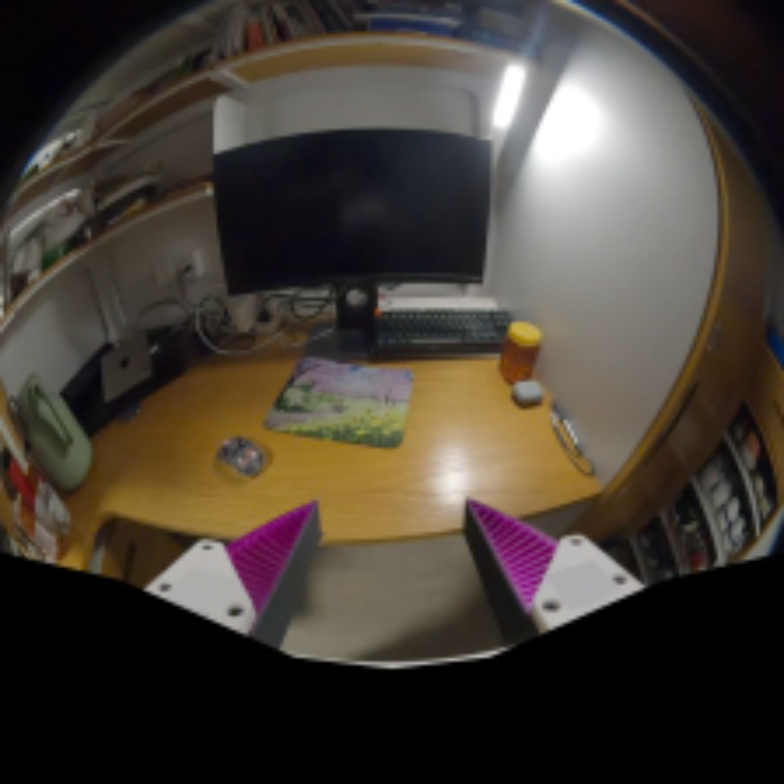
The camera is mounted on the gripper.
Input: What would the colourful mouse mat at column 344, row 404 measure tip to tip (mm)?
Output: Around 267 mm.
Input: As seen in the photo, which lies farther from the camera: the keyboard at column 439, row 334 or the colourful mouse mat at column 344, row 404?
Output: The keyboard.
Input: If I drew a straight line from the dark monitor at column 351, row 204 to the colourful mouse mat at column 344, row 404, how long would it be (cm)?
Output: Around 38.9 cm.
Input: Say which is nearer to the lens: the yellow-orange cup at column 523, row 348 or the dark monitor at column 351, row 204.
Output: The dark monitor.
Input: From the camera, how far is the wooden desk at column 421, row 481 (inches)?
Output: Around 18.5 in.
